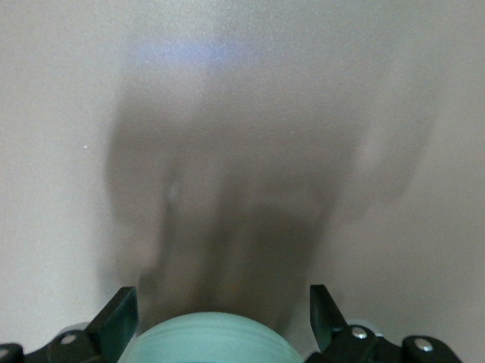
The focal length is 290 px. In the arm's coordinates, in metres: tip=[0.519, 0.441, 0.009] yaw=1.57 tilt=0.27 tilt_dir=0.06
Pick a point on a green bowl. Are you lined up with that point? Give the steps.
Green bowl: pixel (220, 341)
Where the gripper would land: (225, 289)
Offset right in the image: about -0.002 m
Offset up in the image: about -0.004 m
Image right, in the arm's axes = (cos(yaw), sin(yaw)) = (cos(1.57), sin(1.57)) = (0.001, 1.000)
Image up, in the arm's axes = (-sin(yaw), cos(yaw)) = (-1.000, 0.001)
Move = offset right * image right + offset up * image up = -0.002 * (0.001, 1.000) + (-0.004) * (-1.000, 0.001) = (0.004, -0.002) m
New position = tip + move = (0.519, 0.441) + (0.004, -0.002) = (0.523, 0.439) m
Distance to move = sqrt(0.004^2 + (-0.002)^2) = 0.004 m
Lined up (within 0.02 m)? 0.004 < 0.02, so yes
